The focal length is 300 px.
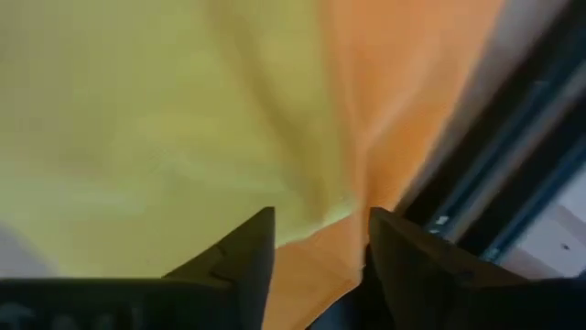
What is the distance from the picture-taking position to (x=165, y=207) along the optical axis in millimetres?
157

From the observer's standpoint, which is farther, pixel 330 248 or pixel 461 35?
pixel 330 248

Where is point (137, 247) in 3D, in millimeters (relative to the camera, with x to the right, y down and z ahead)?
(-86, 44, 163)

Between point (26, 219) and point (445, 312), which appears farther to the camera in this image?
point (26, 219)

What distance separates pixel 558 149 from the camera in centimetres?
18.7

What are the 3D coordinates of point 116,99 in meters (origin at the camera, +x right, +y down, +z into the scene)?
(-0.082, -0.031, 0.136)

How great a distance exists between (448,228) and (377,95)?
0.106 m

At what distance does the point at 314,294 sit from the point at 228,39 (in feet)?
0.508

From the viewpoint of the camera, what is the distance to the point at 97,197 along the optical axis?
0.487 ft

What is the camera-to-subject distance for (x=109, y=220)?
0.154 metres

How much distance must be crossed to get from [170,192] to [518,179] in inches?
8.46

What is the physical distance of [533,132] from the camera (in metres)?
0.180

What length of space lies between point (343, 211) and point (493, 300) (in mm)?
120

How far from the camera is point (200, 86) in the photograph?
5.53 inches

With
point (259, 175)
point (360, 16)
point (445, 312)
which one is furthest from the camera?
point (259, 175)

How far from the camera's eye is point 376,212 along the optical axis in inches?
3.96

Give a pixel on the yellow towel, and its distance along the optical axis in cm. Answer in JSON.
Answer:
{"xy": [138, 120], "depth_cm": 14.0}

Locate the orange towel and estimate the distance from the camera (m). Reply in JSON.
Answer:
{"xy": [403, 110], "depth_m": 0.151}

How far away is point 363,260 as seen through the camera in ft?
0.613
